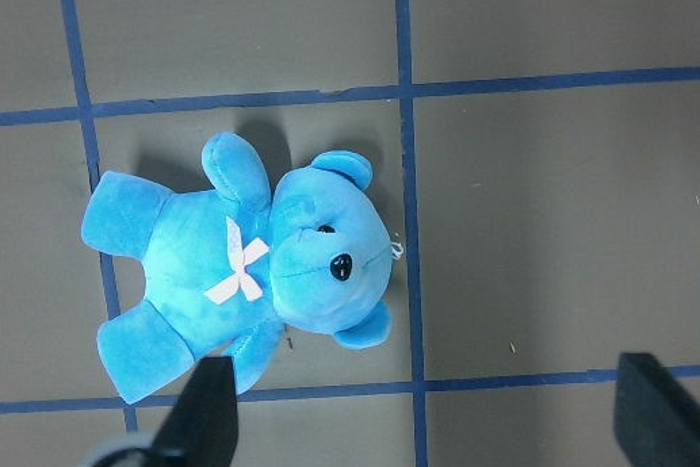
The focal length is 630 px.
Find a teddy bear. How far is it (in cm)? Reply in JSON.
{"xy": [240, 261], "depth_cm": 41.7}
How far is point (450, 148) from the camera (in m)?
0.470
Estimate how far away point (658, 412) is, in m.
0.120
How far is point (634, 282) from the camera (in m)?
0.485
